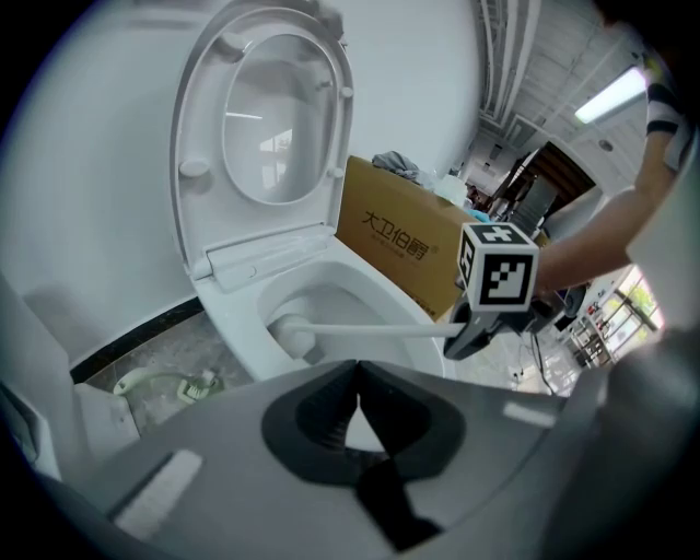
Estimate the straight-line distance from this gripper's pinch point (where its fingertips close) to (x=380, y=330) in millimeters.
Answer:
154

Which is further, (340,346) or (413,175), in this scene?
(413,175)

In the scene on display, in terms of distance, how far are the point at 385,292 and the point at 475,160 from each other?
5331 mm

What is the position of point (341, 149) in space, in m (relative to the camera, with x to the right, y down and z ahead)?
(-0.031, -0.322, 0.343)

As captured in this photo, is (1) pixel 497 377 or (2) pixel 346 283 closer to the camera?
(2) pixel 346 283

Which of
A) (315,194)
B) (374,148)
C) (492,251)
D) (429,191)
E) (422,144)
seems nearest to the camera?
(492,251)

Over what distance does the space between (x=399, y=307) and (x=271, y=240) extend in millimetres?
324

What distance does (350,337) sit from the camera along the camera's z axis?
0.48 m

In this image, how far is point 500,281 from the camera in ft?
0.41

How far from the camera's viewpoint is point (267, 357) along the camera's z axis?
0.20 metres

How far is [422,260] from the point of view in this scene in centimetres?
69.6

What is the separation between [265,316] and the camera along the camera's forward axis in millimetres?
302

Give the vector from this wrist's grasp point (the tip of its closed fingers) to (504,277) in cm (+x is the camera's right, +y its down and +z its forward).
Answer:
(13.0, -5.6, 1.1)

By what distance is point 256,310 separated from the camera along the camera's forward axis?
243 millimetres

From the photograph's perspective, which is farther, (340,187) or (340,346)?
(340,346)

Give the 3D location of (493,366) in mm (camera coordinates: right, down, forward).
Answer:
(991, 621, 886)

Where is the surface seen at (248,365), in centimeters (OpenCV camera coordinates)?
(-13.9, 11.4, 18.2)

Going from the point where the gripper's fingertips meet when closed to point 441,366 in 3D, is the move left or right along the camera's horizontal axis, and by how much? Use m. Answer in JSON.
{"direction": "right", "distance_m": 0.159}

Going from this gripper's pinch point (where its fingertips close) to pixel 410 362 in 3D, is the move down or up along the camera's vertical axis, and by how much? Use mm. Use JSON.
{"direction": "down", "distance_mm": 142}

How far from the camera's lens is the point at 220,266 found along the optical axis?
0.24 m

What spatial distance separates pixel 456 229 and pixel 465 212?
7.2 cm

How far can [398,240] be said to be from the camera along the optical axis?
720 mm

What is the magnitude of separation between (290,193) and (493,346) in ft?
5.32

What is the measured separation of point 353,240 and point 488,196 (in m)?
4.84

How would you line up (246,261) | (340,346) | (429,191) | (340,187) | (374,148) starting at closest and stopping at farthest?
(246,261) < (340,187) < (340,346) < (429,191) < (374,148)

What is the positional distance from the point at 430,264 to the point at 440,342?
17.52 inches

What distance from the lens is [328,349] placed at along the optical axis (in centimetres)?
50.4
